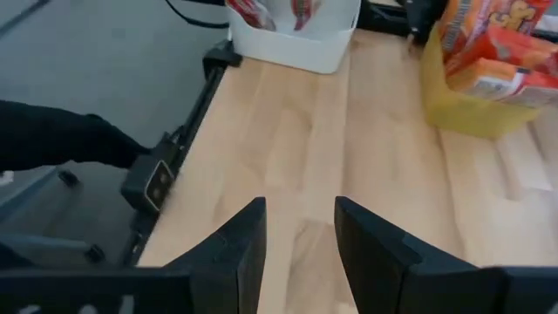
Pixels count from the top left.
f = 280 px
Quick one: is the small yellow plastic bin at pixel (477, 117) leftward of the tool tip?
no

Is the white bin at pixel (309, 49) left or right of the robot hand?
right

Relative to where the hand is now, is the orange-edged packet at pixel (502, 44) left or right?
right

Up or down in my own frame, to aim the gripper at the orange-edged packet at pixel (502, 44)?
up

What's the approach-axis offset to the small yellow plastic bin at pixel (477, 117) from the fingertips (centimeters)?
approx. 27.3cm

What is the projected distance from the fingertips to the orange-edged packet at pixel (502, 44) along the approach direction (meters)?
approx. 0.255m

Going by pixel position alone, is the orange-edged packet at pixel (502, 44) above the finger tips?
yes

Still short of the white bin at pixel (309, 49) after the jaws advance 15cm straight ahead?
yes

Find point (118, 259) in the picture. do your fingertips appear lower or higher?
higher

